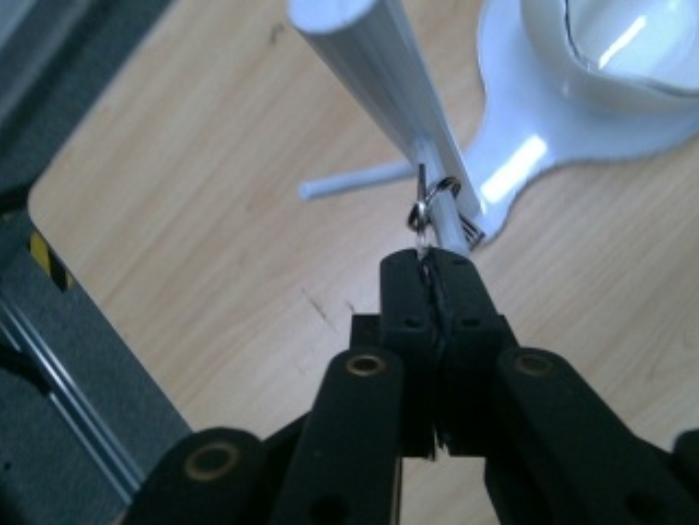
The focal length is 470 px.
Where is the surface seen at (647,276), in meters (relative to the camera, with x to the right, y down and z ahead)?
(0.189, 0.009, 0.289)

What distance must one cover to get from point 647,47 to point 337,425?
329 millimetres

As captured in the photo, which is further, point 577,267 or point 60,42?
point 60,42

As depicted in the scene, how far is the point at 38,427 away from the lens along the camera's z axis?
3.994 feet

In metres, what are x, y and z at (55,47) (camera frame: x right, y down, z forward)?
(-0.755, -0.555, 1.245)

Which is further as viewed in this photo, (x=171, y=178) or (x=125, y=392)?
(x=125, y=392)

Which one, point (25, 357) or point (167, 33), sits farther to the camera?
point (25, 357)

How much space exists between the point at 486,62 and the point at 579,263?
0.488ft

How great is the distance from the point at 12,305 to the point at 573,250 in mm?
1406

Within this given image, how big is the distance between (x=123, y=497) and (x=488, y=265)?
1.162m

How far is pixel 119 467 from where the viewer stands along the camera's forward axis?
113.7cm

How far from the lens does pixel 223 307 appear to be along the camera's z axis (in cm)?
38.1

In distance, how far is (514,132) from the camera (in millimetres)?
307

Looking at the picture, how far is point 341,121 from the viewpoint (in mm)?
357

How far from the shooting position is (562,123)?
298 mm

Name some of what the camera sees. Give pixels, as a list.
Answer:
- small metal ring [422,211]

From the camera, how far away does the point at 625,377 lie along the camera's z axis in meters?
0.290

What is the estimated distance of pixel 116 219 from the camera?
418 millimetres
